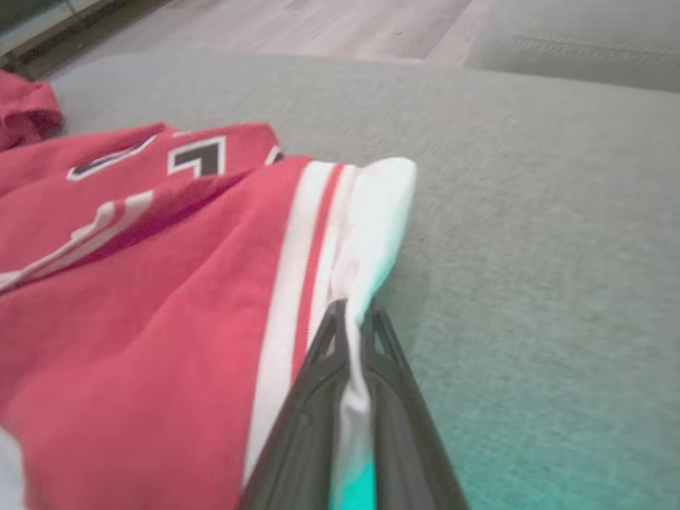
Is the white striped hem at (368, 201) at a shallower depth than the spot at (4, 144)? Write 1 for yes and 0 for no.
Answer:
1
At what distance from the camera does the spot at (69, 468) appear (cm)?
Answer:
Roughly 8.4 cm from the viewpoint.
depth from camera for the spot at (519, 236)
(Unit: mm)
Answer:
133 mm, roughly.
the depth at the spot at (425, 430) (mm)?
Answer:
Approximately 58 mm.
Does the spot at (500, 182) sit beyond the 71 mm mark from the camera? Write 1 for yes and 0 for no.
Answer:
1
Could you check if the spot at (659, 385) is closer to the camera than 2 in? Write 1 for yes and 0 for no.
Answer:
0
